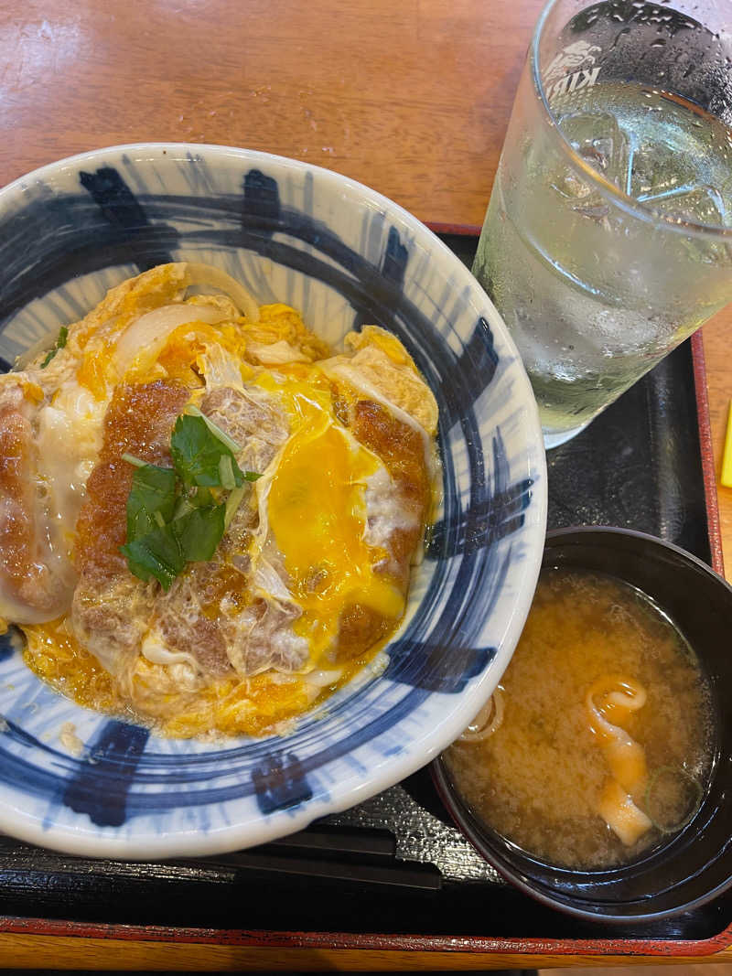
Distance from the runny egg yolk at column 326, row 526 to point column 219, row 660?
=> 1.7 inches
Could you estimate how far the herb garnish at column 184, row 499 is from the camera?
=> 8.4 inches
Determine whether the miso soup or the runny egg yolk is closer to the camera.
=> The runny egg yolk
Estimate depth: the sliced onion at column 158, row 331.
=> 9.3 inches
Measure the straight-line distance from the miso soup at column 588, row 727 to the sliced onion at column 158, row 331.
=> 6.6 inches
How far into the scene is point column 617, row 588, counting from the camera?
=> 10.4 inches
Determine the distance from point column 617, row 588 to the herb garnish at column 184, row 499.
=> 5.3 inches
